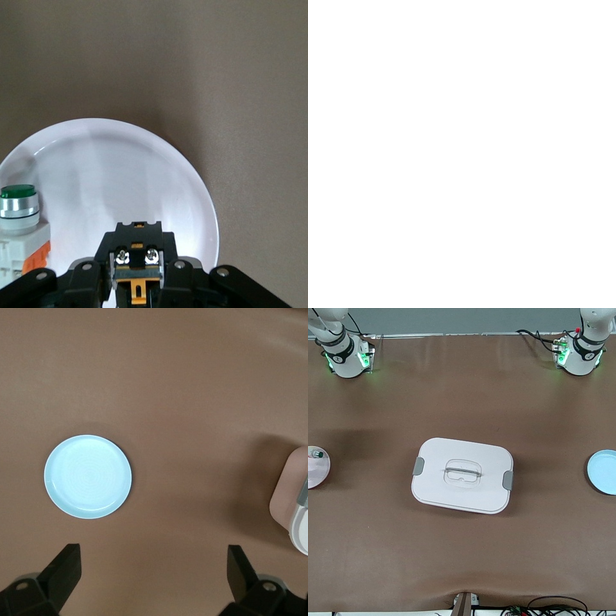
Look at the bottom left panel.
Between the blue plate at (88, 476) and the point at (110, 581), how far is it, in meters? About 0.263 m apart.
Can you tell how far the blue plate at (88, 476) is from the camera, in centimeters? Around 56.3 cm.
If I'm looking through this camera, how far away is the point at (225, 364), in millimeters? The depth is 547 mm.
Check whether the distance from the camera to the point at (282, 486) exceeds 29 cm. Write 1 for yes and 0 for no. 1
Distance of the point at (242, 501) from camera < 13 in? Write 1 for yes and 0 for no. 0
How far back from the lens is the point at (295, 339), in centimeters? It's 54.6 cm away.
